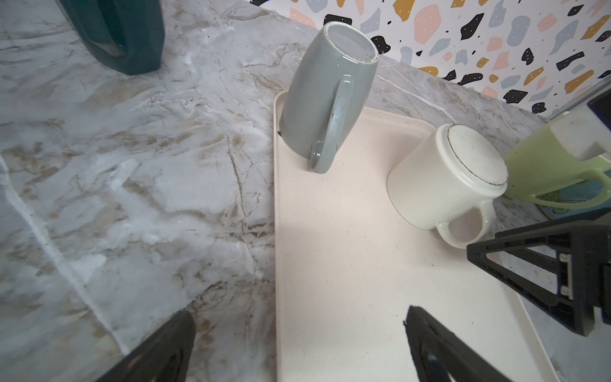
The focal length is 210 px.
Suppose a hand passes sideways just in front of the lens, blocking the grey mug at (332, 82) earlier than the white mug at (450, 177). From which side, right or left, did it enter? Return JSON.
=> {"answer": "left"}
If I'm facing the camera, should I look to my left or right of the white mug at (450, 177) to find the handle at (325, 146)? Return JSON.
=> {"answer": "right"}
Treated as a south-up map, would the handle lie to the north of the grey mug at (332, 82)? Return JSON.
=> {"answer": "yes"}
